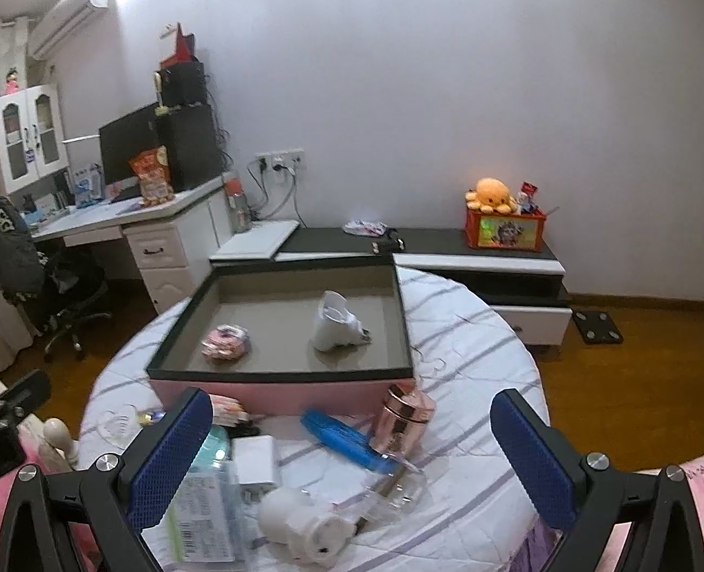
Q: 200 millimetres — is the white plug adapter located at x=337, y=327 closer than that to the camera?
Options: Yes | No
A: No
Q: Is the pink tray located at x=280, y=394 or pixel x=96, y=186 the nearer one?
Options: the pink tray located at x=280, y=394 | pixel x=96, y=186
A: the pink tray located at x=280, y=394
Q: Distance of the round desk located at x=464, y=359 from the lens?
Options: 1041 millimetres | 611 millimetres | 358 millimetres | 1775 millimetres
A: 358 millimetres
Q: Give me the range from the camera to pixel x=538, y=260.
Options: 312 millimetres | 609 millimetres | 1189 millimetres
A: 1189 millimetres
